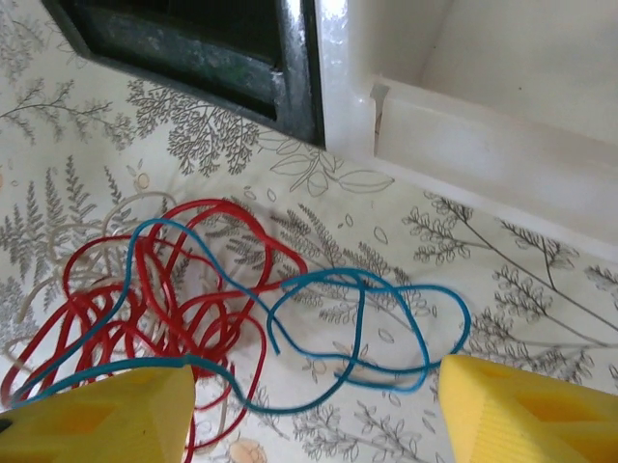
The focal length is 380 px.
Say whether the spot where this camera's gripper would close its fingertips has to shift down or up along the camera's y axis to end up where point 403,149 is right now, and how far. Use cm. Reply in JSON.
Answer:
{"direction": "up", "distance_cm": 5.6}

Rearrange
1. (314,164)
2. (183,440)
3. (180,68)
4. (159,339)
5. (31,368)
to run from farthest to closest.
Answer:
(31,368)
(159,339)
(314,164)
(180,68)
(183,440)

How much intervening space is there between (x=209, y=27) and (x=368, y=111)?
5.9 centimetres

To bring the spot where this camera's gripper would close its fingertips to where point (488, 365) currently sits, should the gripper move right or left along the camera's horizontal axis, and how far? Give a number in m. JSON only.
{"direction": "right", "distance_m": 0.038}

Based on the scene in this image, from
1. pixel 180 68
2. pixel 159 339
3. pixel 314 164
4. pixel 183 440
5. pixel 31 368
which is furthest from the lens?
pixel 31 368

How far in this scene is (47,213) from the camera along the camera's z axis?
0.700 feet

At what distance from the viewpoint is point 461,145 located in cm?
8.6

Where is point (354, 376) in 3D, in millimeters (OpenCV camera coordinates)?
(16, 55, 143)

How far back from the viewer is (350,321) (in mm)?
143

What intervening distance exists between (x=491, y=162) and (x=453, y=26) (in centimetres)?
6.3

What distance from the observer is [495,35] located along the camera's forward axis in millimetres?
117

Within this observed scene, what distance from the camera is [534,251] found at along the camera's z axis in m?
0.12

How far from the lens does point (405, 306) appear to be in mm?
135

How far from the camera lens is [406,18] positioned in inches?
3.49

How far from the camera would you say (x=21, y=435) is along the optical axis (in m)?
0.06

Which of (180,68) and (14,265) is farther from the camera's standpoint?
(14,265)

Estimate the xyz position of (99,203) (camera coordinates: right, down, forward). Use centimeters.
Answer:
(-11.1, -1.5, 19.5)

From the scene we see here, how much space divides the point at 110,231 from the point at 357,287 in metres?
0.13

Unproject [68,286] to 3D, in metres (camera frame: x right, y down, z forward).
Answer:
(-0.130, 0.030, 0.199)

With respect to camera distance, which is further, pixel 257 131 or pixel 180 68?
pixel 257 131

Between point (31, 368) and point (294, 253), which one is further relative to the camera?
point (31, 368)

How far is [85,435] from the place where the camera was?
0.06m

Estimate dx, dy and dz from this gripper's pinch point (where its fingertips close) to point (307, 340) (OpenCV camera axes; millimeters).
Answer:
(-3, 8, 57)

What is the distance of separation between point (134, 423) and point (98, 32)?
0.13 m

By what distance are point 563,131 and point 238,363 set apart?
145mm

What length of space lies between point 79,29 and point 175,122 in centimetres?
4.9

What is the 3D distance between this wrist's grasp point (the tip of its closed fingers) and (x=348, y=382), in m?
0.06
